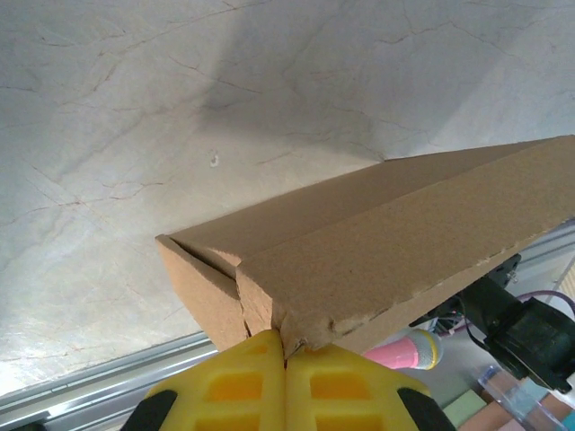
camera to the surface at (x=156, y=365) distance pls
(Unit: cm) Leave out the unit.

31.8

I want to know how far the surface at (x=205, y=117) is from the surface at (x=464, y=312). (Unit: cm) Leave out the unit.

43.7

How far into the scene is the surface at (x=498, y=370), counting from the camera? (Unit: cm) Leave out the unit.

72.3

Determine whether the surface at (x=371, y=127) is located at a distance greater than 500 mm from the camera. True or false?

False

